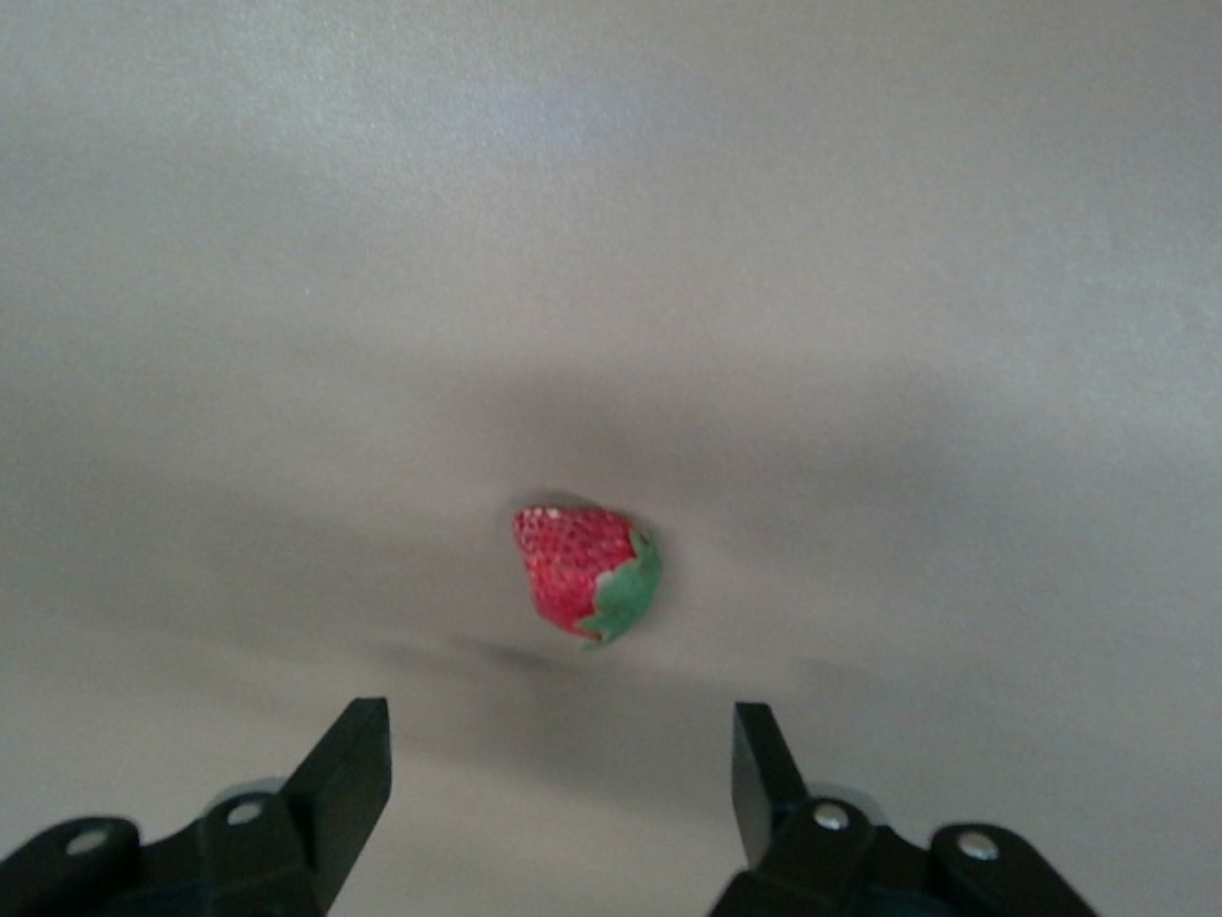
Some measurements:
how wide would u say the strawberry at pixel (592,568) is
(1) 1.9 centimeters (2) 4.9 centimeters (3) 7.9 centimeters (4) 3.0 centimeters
4
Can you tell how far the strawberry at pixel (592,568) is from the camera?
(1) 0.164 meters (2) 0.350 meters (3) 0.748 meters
1
